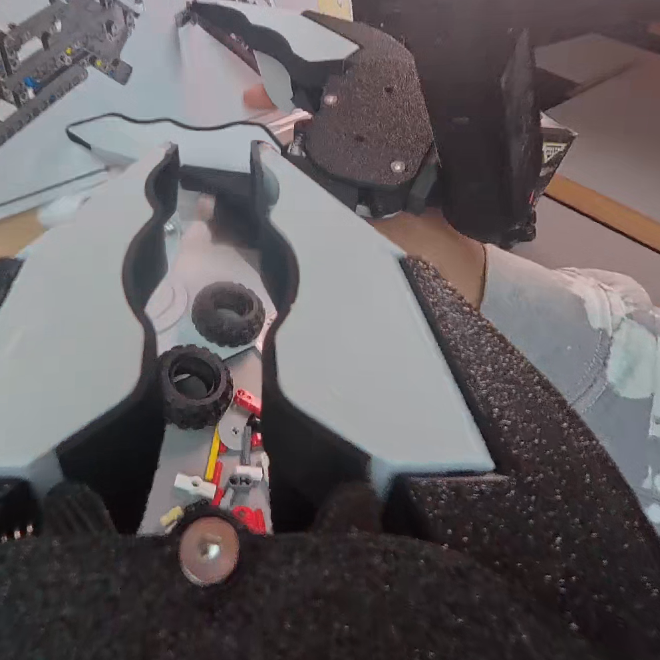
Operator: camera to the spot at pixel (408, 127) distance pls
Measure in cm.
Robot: 21.0 cm
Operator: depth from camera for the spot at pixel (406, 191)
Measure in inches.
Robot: 8.0 in
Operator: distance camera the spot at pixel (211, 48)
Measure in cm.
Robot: 27.5 cm
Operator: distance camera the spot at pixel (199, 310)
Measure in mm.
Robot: 391 mm
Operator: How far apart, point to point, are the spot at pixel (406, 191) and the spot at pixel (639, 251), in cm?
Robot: 60.8 cm
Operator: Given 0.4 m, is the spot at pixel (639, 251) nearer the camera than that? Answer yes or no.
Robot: No
